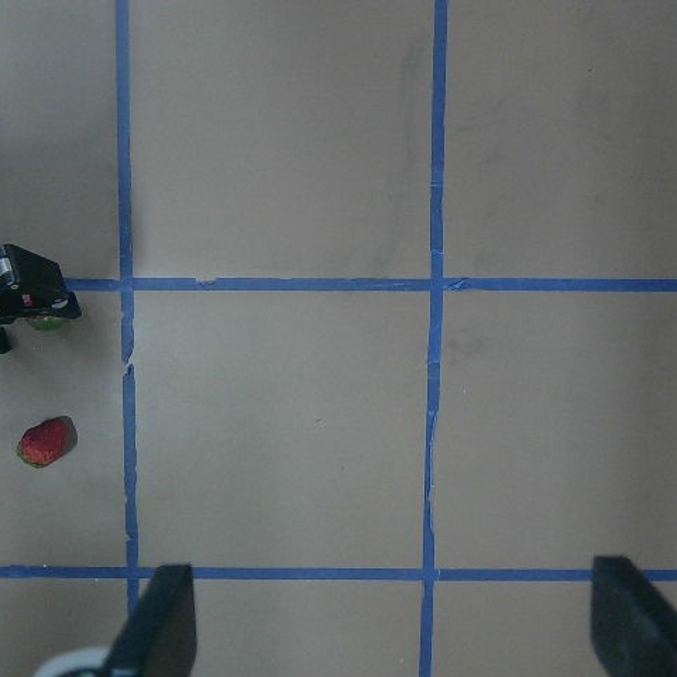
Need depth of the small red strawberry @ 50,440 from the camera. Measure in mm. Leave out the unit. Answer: 506
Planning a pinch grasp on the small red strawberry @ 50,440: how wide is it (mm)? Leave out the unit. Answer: 31
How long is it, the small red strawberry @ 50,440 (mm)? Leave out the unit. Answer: 45
